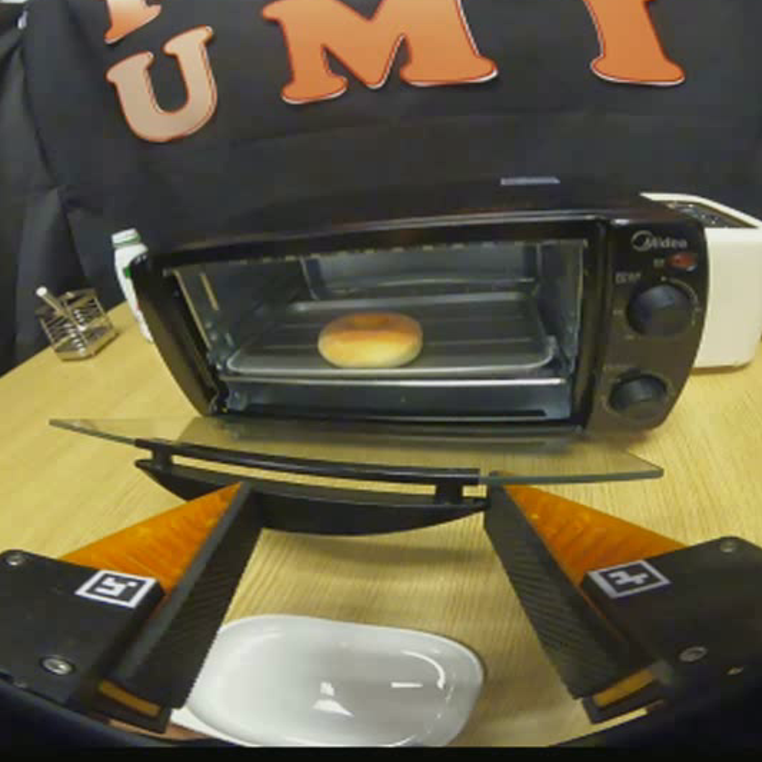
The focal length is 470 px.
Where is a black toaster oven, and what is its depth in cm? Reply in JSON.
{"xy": [648, 289], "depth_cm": 22.0}
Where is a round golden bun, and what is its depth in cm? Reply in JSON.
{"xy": [369, 339], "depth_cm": 31.6}
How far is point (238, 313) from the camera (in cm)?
37.9
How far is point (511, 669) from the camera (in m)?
0.16
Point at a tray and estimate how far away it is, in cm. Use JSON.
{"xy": [492, 353], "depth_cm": 32.0}
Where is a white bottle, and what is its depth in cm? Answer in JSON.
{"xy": [130, 266], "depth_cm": 29.5}
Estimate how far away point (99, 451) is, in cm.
38.7
